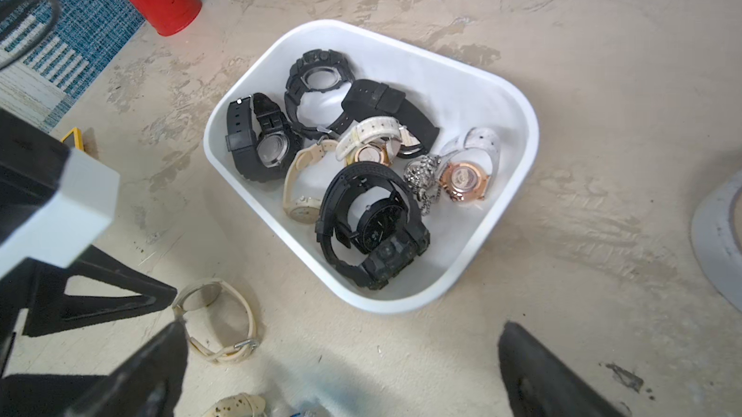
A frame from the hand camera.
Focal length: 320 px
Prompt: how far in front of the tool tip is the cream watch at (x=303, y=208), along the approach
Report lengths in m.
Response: 0.157m

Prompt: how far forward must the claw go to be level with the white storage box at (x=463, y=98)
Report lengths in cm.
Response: 17.6cm

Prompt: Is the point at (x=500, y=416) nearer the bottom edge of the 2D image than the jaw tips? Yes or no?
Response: yes

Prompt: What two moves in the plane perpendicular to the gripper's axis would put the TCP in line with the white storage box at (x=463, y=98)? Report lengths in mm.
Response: right by 89mm / up by 22mm

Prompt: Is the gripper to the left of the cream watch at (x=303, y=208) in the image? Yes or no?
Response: no

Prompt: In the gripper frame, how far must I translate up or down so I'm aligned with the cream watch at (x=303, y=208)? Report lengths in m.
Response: down by 0.059m

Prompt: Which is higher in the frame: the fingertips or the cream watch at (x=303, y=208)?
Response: the cream watch at (x=303, y=208)

